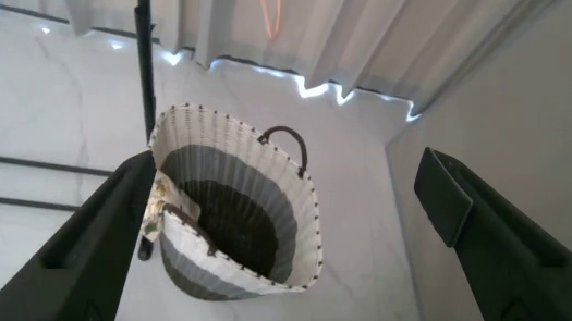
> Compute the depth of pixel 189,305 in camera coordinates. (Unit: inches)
About 40.8in.
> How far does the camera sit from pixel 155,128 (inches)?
I'd say 31.9in.
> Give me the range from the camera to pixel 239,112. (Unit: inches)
I'd estimate 58.8in.
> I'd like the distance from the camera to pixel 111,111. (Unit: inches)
Maybe 52.2in.
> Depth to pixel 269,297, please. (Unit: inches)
That's 44.0in.
